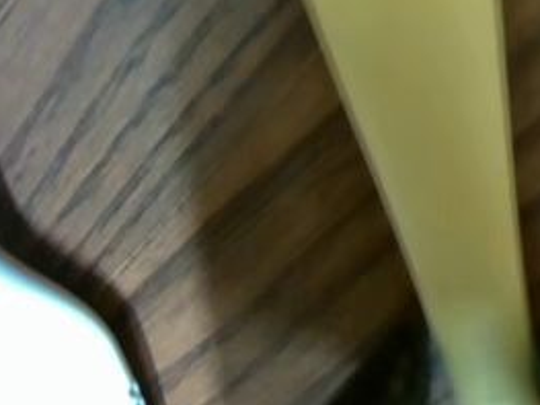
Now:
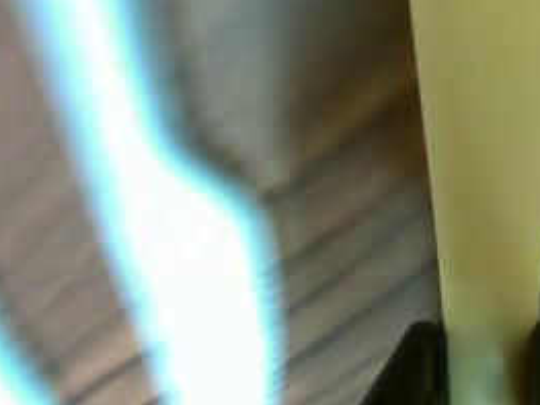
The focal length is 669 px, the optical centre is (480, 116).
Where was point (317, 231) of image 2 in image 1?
[196, 337]
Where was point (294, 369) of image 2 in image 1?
out of view
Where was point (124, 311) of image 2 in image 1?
out of view
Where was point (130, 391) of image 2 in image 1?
out of view
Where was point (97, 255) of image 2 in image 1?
out of view
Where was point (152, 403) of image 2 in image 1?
out of view
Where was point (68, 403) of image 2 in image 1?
out of view
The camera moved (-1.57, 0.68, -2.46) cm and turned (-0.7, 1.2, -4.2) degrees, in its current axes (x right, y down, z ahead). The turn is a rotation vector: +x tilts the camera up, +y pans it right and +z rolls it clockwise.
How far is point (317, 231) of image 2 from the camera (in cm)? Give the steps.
Match in image 1: (196, 337)
Lens distortion: small
Corrected for the turn = (196, 337) rotated by (0.7, -1.2, 4.2) degrees = (165, 308)
Parallax in x = 165 − 317 = -152 px
Pixels from centre = 165 − 480 = -315 px
Depth = (focal length × move right − pixels from centre × move ahead) ÷ parallax = (669 × (-1.57) − (-315) × (-2.46)) ÷ (-152) = (-1050.33 − 774.9) ÷ (-152) = -1825.23 ÷ (-152) = 12.0 cm
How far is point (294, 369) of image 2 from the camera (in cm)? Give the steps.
Match in image 1: out of view, so can't triangulate
Depth ≈ 13.0 cm
